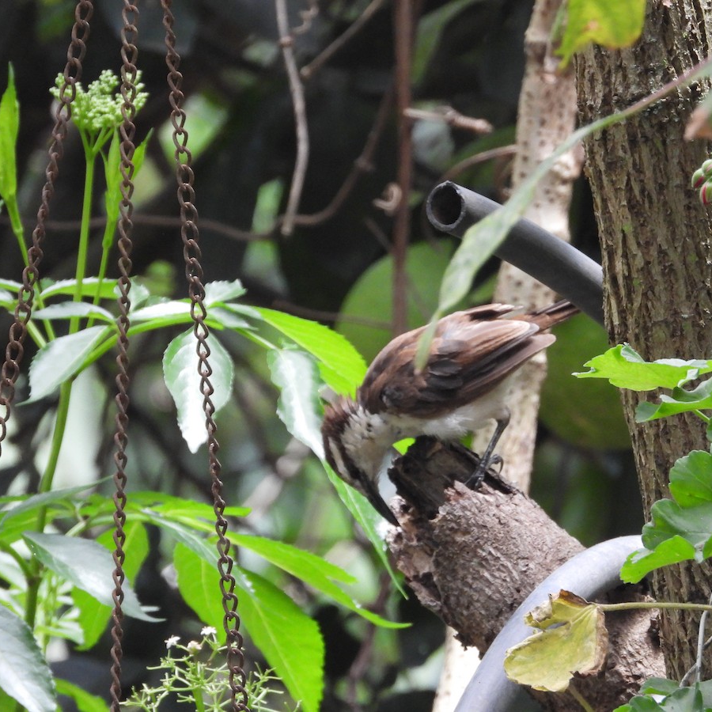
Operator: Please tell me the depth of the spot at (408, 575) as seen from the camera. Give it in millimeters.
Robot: 819 mm.
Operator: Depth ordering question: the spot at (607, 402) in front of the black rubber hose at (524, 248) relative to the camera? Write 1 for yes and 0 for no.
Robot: 0
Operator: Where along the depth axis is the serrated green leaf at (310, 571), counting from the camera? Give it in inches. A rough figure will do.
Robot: 33 in.
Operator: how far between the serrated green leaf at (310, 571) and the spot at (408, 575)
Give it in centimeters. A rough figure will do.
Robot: 5 cm.
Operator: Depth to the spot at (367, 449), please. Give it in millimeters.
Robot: 1104 mm.
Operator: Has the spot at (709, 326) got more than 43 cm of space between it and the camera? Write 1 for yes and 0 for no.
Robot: 1
